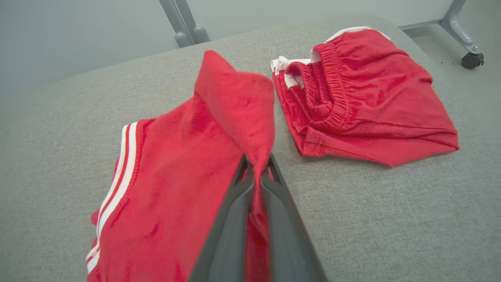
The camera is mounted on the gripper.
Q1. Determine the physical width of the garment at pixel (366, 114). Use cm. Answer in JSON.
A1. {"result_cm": 16.6}

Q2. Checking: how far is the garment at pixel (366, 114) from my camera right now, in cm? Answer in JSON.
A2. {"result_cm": 17.7}

